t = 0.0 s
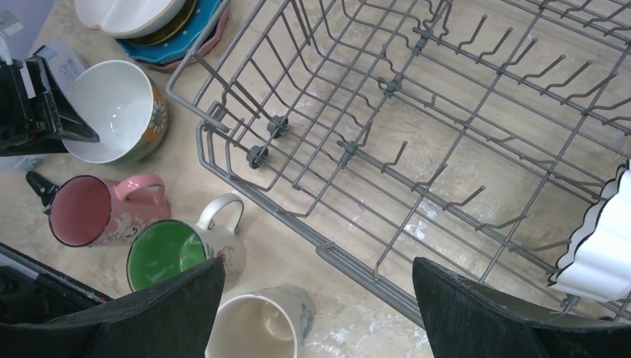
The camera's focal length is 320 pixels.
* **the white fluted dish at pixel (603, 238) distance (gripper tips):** 26 centimeters.
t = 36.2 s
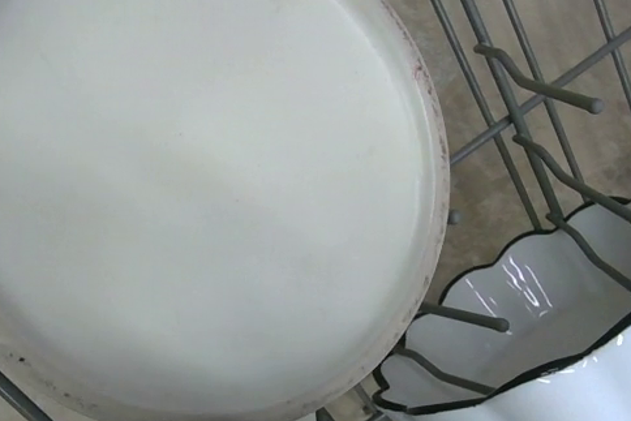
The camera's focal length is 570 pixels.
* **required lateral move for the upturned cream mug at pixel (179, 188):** Left.
